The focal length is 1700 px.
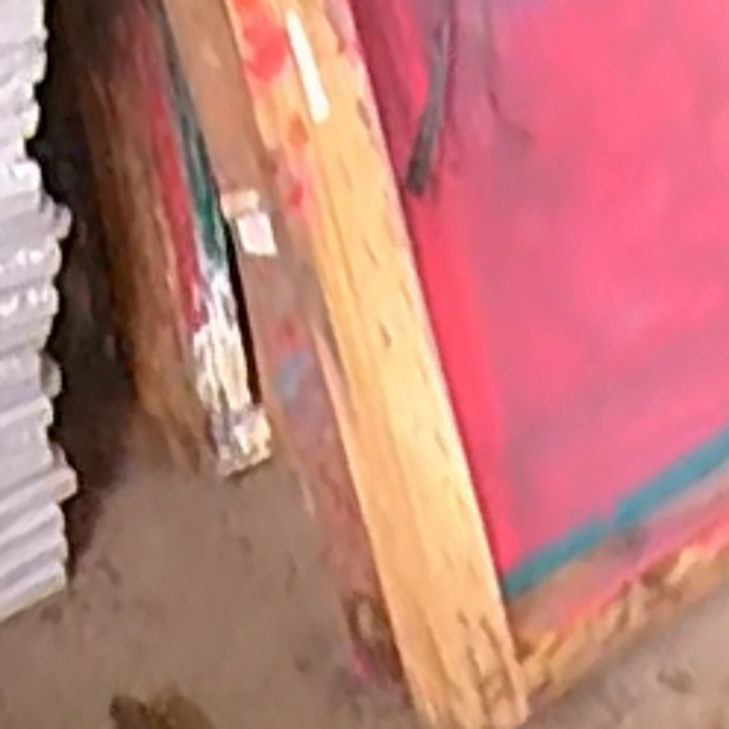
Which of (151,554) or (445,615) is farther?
(151,554)

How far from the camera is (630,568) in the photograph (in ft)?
2.675

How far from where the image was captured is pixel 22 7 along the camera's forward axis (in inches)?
26.30

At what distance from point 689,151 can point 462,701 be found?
0.306m

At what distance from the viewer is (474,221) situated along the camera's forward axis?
78.8 centimetres

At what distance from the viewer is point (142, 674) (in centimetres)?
82.6

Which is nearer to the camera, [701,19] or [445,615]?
[445,615]

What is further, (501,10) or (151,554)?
(151,554)

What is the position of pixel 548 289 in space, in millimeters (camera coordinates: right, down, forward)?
(89, -36, 826)

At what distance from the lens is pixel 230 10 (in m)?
0.674

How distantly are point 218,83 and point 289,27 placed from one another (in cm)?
6.7

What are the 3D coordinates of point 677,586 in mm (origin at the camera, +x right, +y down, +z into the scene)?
(151, 107, 826)

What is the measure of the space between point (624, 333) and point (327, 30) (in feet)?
0.879

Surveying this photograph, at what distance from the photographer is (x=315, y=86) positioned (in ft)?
2.203

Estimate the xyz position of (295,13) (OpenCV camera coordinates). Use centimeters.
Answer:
(-2.7, -13.7, 65.7)

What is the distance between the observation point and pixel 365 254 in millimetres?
683

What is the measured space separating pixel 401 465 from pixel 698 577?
0.193 meters

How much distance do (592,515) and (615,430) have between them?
0.047 metres

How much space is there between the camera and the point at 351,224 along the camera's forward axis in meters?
0.679

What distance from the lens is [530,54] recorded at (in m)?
0.794

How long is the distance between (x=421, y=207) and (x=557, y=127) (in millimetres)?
95
